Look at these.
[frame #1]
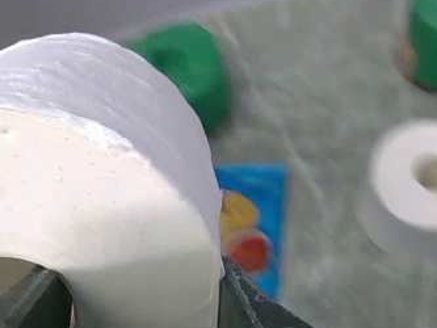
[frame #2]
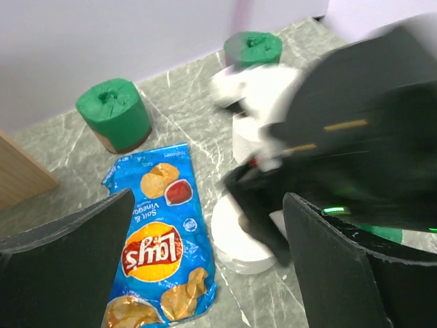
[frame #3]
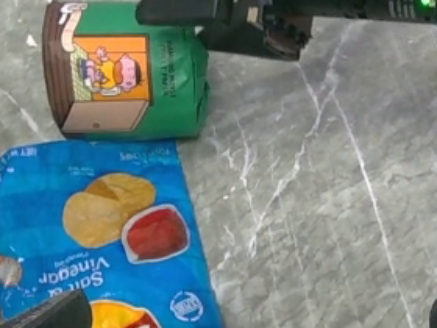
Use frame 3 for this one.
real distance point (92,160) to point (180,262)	11.8 cm
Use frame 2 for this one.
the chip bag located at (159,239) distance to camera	44.6 cm
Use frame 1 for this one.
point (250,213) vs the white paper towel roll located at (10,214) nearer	the white paper towel roll located at (10,214)
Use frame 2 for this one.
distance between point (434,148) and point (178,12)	64.9 cm
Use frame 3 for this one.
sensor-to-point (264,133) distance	56.3 cm
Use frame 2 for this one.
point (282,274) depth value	42.7 cm
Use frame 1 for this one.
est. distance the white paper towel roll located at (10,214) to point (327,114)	56.0 cm
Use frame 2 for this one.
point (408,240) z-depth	44.3 cm
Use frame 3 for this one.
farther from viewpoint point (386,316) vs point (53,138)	point (53,138)
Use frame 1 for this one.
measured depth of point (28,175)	11.3 cm
